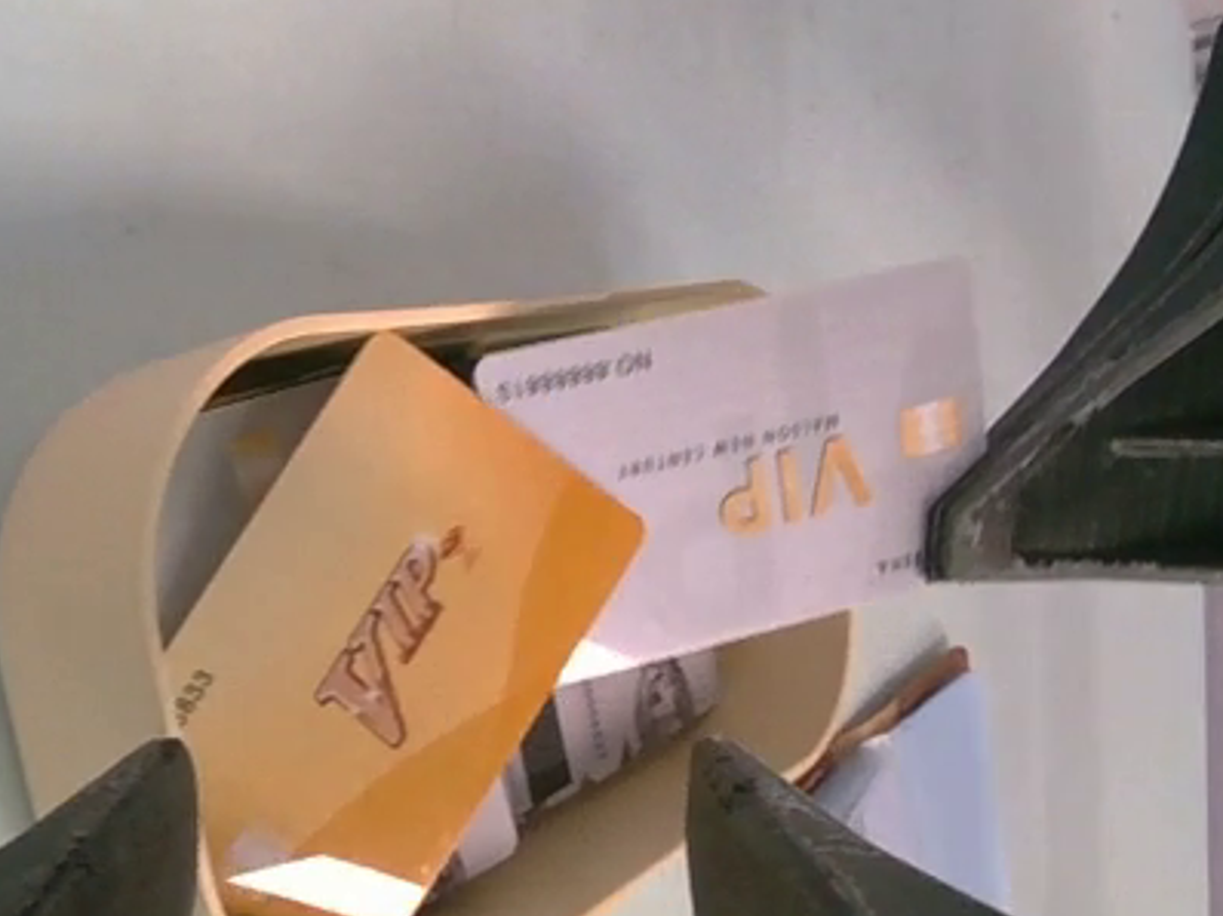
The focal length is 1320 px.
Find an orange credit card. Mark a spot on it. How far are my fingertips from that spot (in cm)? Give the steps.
Where the fingertips would meet: at (438, 768), depth ~ 14.9 cm
Orange credit card: at (431, 557), depth ~ 19.9 cm
Ahead = object depth - fingertip depth = 19.9 - 14.9 = 5.0 cm
Right of the fingertips ~ -0.1 cm
Down from the fingertips ~ -2.6 cm
Distance = sqrt(ahead**2 + right**2 + down**2) = sqrt(5.0**2 + (-0.1)**2 + (-2.6)**2) = 5.6 cm
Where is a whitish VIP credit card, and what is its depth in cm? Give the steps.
Pixel: (766, 419)
Opposite edges: (717, 307), (784, 626)
Span in the image = sqrt((784 - 717)**2 + (626 - 307)**2) = 326 px
True span ~ 5.4 cm
Depth = focal length * true span / span in the image = 1320 * 5.4 / 326 = 21.9 cm
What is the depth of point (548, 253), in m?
0.291
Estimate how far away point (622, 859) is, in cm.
23.2
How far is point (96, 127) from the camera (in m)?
0.205
